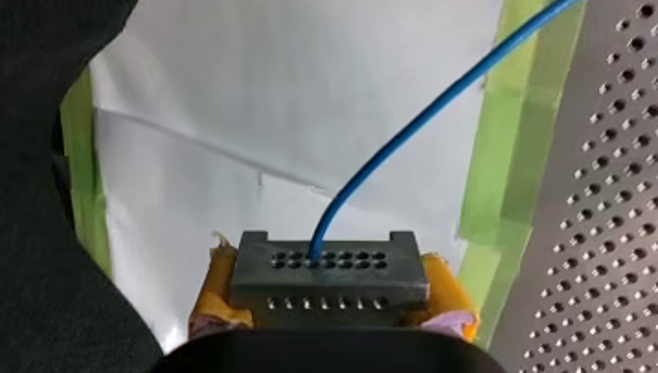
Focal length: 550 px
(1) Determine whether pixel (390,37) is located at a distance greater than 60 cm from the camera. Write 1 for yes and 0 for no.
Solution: 0
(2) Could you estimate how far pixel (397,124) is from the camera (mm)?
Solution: 430 mm
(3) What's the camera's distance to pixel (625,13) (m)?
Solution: 0.347 m
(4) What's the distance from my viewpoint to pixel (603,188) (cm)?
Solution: 38.6 cm
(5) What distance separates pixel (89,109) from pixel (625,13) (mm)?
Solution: 480 mm
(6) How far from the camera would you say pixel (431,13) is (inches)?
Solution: 15.4 in
